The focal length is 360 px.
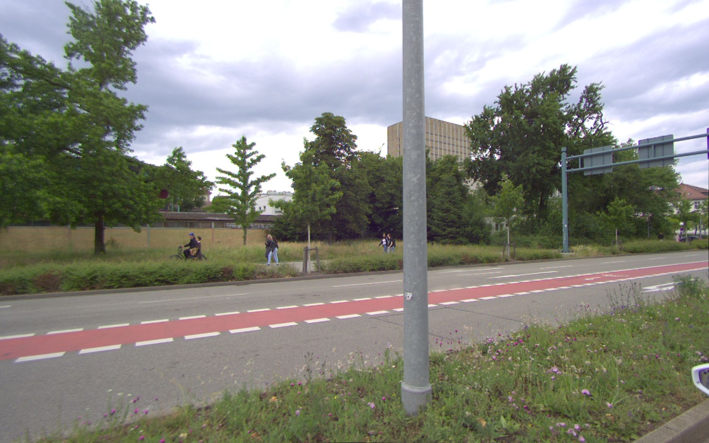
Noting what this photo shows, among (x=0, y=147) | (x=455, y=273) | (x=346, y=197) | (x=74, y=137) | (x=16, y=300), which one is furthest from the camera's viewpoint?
(x=346, y=197)

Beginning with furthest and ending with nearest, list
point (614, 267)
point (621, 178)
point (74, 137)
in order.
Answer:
point (621, 178) > point (74, 137) > point (614, 267)

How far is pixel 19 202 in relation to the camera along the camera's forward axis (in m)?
15.5

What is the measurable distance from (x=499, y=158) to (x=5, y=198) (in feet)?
128

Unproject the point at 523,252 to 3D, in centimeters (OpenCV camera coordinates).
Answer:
(1081, 178, 2369)

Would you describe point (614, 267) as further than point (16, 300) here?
Yes

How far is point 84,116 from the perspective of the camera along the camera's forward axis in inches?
713

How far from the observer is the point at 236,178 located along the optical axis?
82.7 ft

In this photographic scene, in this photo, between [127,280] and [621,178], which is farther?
[621,178]

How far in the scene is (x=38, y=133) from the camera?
693 inches

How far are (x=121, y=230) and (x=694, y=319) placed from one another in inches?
1357

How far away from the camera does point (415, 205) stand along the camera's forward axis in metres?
2.92

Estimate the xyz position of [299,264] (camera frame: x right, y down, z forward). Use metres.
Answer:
(-3.02, 2.04, 19.08)

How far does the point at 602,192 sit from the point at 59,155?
5663cm

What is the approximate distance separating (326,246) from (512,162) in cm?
2219

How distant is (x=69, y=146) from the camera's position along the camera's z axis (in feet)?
64.0

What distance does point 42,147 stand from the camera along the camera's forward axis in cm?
1851

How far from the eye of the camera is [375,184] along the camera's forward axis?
126 feet

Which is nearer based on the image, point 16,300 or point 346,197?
point 16,300

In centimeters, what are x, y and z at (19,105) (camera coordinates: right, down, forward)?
(-1766, -596, 1903)

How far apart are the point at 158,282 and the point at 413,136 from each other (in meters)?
12.7

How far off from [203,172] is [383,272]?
13.9 meters

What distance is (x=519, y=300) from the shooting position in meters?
8.66
